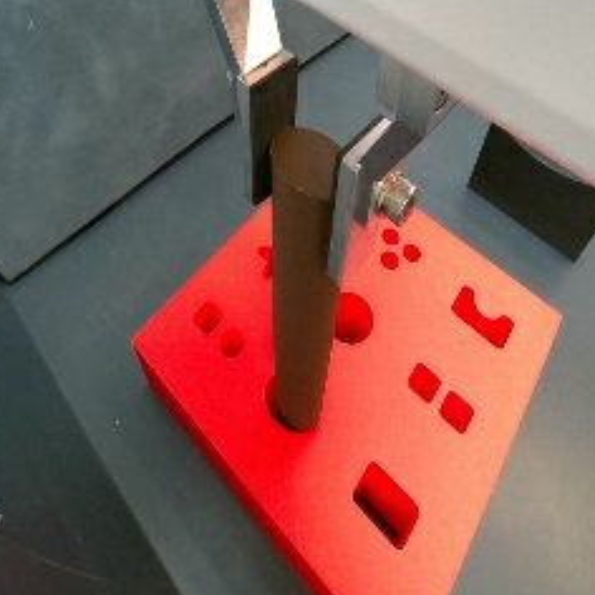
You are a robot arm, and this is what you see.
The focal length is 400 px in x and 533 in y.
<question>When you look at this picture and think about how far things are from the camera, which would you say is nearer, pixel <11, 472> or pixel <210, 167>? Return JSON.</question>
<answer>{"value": "pixel <11, 472>"}</answer>
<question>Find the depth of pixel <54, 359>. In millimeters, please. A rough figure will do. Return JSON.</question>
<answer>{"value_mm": 320}</answer>
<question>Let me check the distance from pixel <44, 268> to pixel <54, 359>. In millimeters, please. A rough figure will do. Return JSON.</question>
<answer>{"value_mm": 82}</answer>
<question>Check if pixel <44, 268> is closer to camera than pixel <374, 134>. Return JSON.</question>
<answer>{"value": false}</answer>
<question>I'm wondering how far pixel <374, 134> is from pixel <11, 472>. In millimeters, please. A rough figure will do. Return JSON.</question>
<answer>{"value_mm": 211}</answer>
